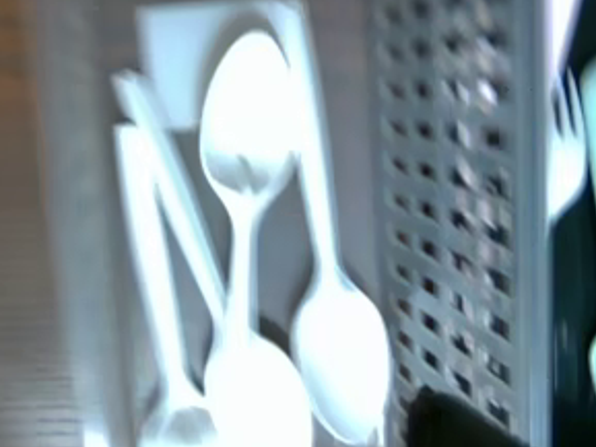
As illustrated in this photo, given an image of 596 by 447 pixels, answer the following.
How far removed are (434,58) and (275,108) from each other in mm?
61

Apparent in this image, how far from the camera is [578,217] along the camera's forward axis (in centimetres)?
28.7

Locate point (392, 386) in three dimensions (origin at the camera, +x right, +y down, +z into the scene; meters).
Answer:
(0.036, 0.066, 0.286)

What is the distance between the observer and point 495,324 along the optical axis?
0.686 feet

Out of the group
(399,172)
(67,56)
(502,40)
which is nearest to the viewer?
(502,40)

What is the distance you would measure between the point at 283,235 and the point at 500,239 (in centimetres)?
8.9

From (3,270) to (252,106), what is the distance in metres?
0.113

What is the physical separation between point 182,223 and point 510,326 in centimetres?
11.7

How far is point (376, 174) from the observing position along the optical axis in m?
0.268

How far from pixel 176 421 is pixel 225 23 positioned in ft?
0.514

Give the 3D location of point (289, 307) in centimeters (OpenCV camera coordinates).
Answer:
(-0.5, 3.3, 27.1)

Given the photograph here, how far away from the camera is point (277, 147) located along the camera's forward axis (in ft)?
0.841

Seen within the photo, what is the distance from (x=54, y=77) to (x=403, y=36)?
12.4cm

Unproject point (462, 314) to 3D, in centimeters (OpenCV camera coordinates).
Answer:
(5.0, 2.8, 22.6)

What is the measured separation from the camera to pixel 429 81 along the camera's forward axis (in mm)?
225

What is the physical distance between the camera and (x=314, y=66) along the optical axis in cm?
25.4

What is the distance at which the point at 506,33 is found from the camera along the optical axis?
0.184 m

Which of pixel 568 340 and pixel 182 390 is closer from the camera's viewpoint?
pixel 182 390

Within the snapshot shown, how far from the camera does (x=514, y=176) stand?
0.189m

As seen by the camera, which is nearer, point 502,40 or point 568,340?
point 502,40

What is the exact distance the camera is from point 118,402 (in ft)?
0.857

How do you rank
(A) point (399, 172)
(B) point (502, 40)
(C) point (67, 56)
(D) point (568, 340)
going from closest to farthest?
(B) point (502, 40) → (C) point (67, 56) → (A) point (399, 172) → (D) point (568, 340)

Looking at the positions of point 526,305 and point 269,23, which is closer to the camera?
point 526,305
